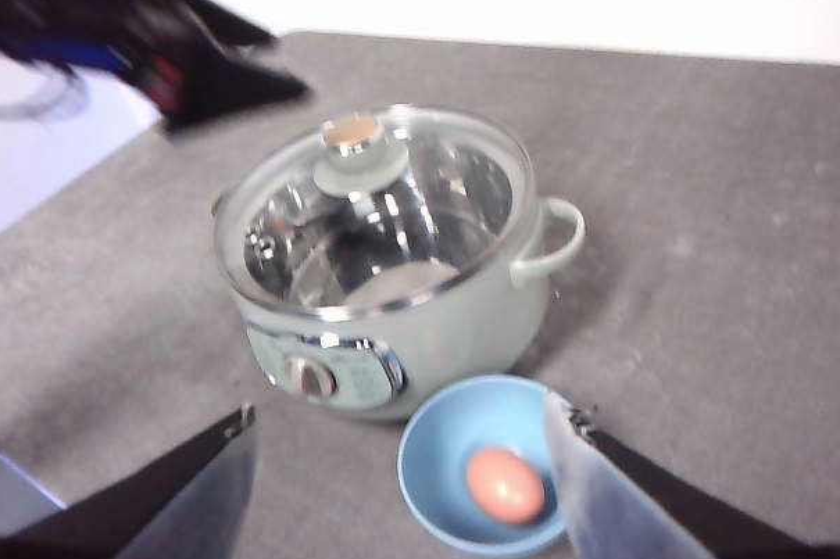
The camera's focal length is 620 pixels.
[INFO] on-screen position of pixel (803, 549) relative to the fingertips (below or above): below
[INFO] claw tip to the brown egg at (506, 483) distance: 28 cm
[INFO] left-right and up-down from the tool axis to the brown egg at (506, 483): right by 6 cm, then down by 18 cm
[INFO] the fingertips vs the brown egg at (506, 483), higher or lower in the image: higher
